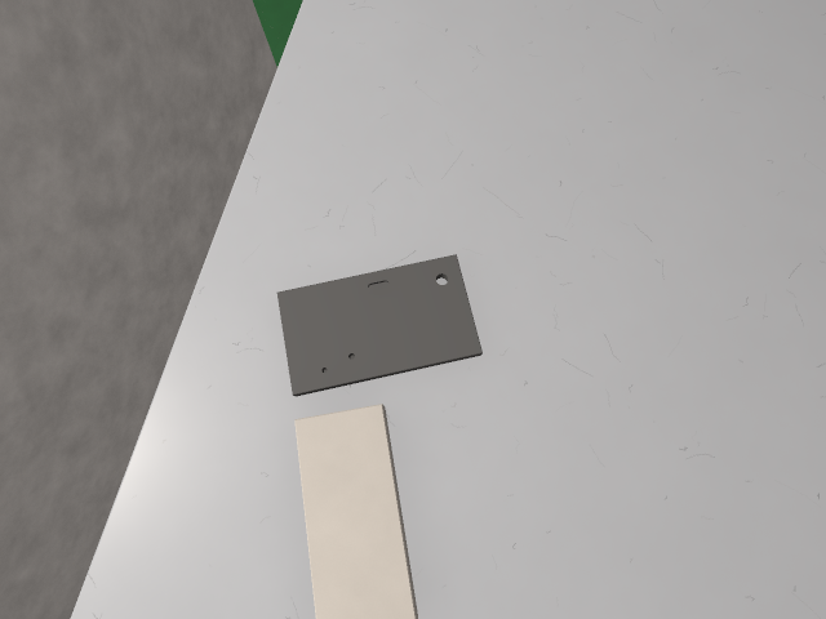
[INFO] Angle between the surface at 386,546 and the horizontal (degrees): 0°
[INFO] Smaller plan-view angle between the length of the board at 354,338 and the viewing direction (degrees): 80°
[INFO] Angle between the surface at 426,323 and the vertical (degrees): 90°
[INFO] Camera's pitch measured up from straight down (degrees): 16°
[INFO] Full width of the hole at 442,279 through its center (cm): 1.0 centimeters
